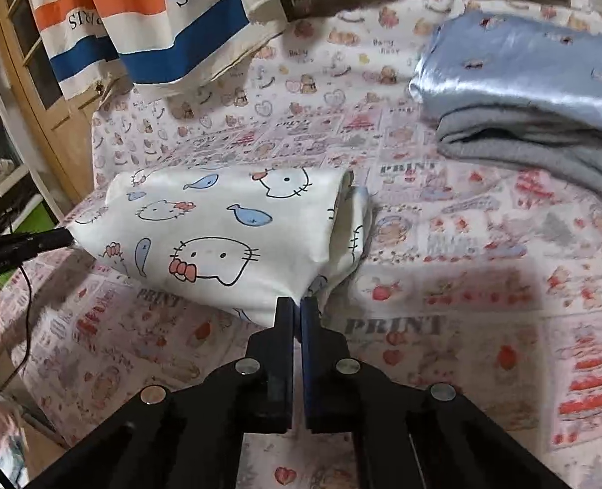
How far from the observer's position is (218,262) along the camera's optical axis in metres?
0.167

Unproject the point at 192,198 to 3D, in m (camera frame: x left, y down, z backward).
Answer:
(0.083, -0.035, -0.224)

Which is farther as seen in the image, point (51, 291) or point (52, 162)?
point (52, 162)

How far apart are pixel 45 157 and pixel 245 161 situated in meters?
1.348

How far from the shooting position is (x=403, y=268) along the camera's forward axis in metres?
0.178

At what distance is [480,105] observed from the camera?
20.2cm

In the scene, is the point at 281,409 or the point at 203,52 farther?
the point at 203,52

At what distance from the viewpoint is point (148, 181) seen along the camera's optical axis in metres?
0.274

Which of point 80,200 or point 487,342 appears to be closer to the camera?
point 487,342

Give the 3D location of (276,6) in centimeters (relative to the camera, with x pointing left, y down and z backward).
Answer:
(3.3, -33.3, -33.4)

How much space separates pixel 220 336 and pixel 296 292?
6.7 cm

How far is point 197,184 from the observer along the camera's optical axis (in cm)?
23.9

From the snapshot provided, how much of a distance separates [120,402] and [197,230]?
0.134 meters

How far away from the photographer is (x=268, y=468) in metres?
0.119

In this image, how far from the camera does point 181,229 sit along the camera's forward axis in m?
0.197

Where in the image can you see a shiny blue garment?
(554, 84)

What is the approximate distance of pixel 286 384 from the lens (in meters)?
0.078

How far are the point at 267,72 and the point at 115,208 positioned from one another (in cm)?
34.1
